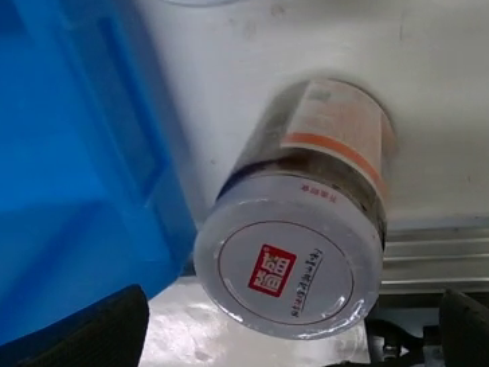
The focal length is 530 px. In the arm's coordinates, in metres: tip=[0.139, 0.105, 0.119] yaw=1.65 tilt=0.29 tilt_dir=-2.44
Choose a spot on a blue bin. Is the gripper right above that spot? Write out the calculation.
Blue bin: at (35, 202)
Spot straight below the gripper: (302, 266)
Gap right in the image ≈ -0.170 m
Gap up in the image ≈ -0.056 m, ignoring height (the point only appears above the landing spot because of the viewpoint)
Image right, in the arm's axes = (cos(yaw), sin(yaw)) = (cos(1.65), sin(1.65)) = (-0.079, 0.997)
Image up, in the arm's axes = (-sin(yaw), cos(yaw)) = (-0.997, -0.079)
Move = gap right × image right + gap up × image up = -0.170 × (-0.079, 0.997) + (-0.056) × (-0.997, -0.079) = (0.069, -0.165) m
Goal = tip + move = (0.139, 0.105) + (0.069, -0.165) = (0.208, -0.060) m
Distance to move = √(0.069² + (-0.165)²) = 0.179 m
Lined up (within 0.02 m)? 0.179 ≥ 0.02, so no
